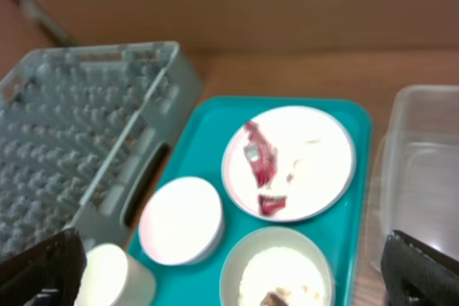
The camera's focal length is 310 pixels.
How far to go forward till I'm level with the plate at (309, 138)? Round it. About 0.35 m
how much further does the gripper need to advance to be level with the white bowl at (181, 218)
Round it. About 0.27 m
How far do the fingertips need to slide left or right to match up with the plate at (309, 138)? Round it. 0.11 m right
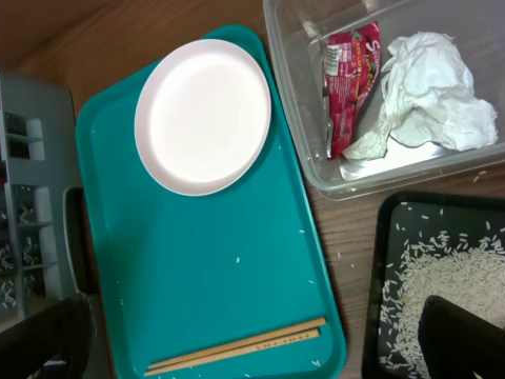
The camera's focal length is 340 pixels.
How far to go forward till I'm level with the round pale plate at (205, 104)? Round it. About 0.35 m
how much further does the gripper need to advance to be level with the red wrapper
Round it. About 0.29 m
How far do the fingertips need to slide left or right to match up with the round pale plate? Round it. 0.06 m left
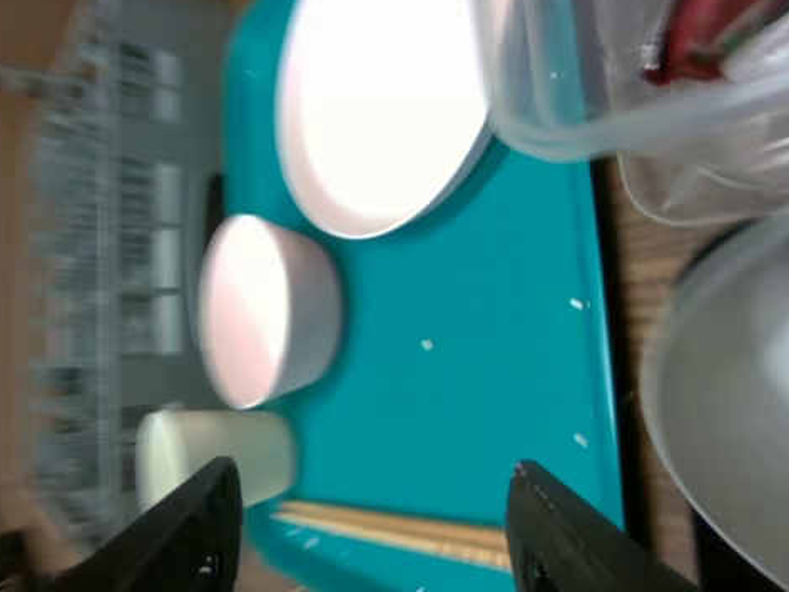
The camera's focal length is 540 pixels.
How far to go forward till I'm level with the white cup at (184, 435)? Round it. About 0.19 m
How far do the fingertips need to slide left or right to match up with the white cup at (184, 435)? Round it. 0.11 m left
